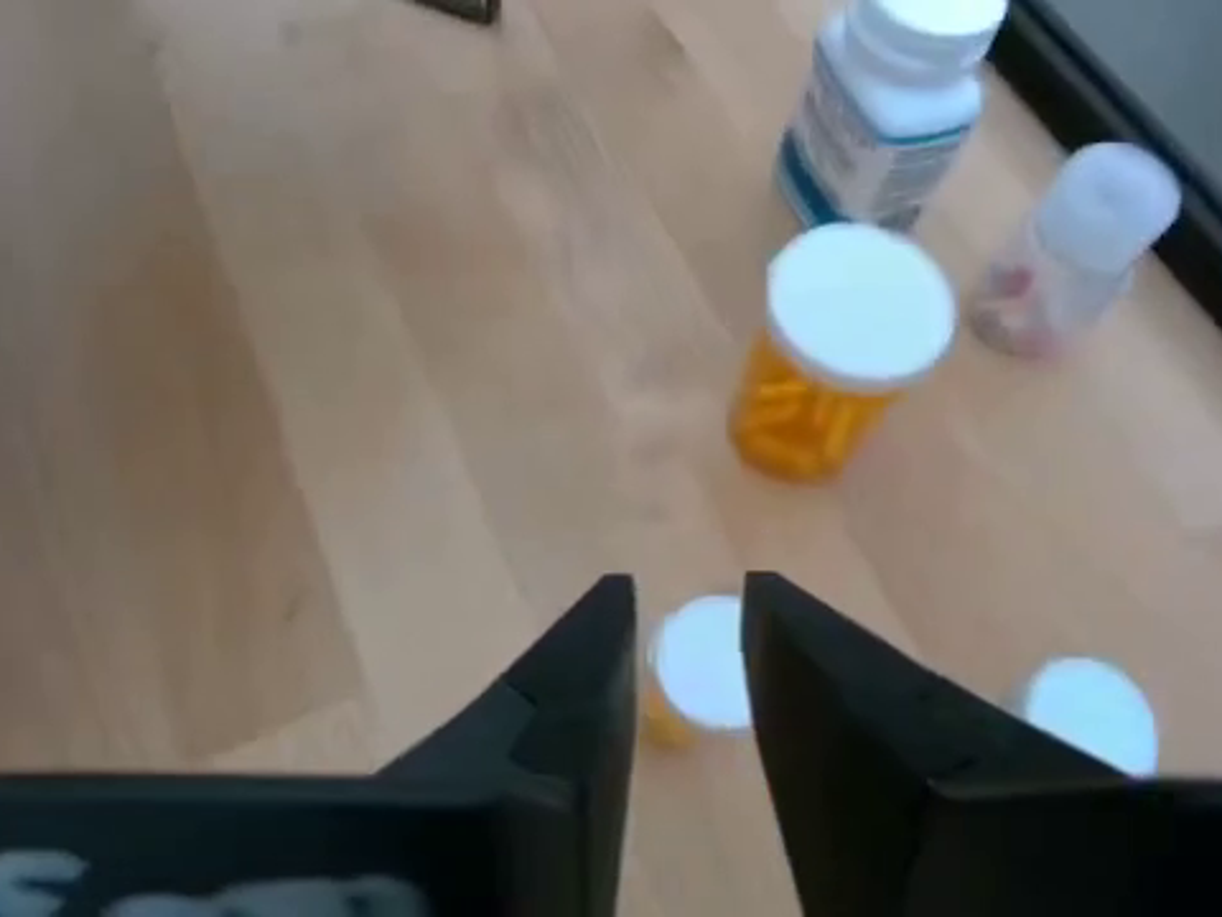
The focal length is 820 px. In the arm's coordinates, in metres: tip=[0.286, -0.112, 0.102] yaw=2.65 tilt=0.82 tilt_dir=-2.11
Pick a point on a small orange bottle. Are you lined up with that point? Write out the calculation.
Small orange bottle: at (696, 673)
Going straight down, the gripper lands at: (649, 682)
Error right in the image ≈ 0.008 m
Error up in the image ≈ 0.001 m
Image right, in the arm's axes = (cos(yaw), sin(yaw)) = (cos(2.65), sin(2.65)) = (-0.882, 0.472)
Image up, in the arm's axes = (-sin(yaw), cos(yaw)) = (-0.472, -0.882)
Move = error right × image right + error up × image up = 0.008 × (-0.882, 0.472) + 0.001 × (-0.472, -0.882) = (-0.008, 0.003) m
New position = tip + move = (0.286, -0.112) + (-0.008, 0.003) = (0.278, -0.109) m
Distance to move = √((-0.008)² + 0.003²) = 0.009 m
Lined up (within 0.02 m)? 0.009 < 0.02, so yes
